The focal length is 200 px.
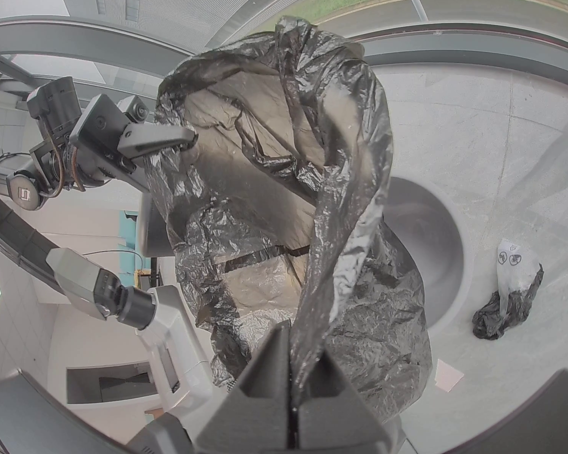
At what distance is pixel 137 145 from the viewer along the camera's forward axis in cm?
12.0

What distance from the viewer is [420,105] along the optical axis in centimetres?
36.7

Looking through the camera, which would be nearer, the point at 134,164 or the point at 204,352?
the point at 134,164

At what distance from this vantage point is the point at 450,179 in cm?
34.5

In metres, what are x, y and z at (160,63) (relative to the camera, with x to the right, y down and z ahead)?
(-0.636, -0.816, 0.696)

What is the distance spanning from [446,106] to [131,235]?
4.378 metres

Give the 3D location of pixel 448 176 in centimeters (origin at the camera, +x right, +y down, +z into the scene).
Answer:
(37.1, -11.0, 34.8)

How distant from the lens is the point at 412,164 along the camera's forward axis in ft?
1.353

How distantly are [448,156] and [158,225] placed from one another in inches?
27.28

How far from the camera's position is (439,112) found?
1.112ft

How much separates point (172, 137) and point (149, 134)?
0.021 metres

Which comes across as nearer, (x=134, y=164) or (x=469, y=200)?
(x=134, y=164)

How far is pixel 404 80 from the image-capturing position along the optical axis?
382mm

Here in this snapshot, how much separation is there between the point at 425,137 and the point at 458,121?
0.296 ft

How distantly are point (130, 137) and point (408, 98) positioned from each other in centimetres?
57.5

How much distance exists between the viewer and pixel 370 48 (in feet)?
1.282

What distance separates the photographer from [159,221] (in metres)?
0.414

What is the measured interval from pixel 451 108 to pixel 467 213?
248mm

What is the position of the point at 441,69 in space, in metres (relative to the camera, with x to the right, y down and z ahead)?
(0.383, -0.379, 0.302)

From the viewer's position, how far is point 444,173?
1.163 feet
